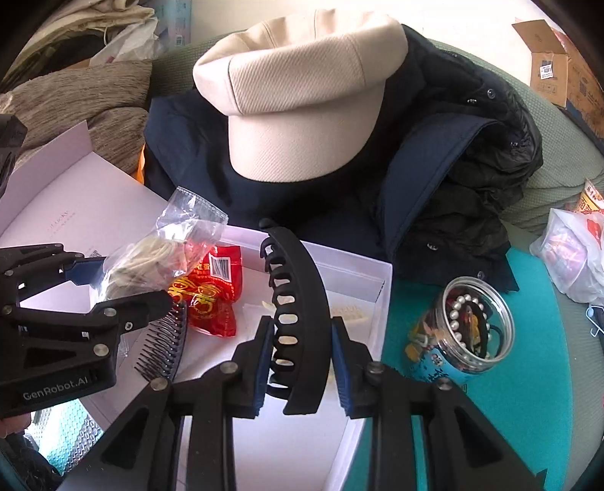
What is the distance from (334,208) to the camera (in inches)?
8.45

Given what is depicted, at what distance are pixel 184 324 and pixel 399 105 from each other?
247 millimetres

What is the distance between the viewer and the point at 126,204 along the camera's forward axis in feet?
0.663

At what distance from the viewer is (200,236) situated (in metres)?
0.148

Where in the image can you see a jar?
[469, 329]

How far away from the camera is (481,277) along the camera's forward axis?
0.210 meters

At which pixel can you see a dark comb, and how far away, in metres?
(164, 344), 0.159 metres

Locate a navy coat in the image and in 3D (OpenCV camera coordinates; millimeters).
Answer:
(434,158), at (99, -67, 147)

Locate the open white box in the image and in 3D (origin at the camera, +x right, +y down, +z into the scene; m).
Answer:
(362, 272), at (0.053, 0.023, 0.197)

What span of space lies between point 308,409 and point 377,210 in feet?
0.545

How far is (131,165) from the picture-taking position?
0.285 metres

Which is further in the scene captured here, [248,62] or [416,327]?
[416,327]

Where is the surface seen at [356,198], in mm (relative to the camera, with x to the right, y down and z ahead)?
(51, -44, 213)

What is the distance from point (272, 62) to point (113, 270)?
0.154 m

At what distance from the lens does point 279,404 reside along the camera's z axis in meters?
0.145

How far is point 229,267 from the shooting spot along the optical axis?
0.624 feet

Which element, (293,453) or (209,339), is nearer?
(293,453)

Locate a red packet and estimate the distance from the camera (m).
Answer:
(210, 291), 0.189 m

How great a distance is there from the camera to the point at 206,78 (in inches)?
4.95

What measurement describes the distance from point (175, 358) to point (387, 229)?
0.201 meters

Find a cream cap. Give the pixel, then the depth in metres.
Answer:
(301, 97), 0.124 metres

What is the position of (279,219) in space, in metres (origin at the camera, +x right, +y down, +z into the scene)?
(-0.020, -0.023, 0.211)
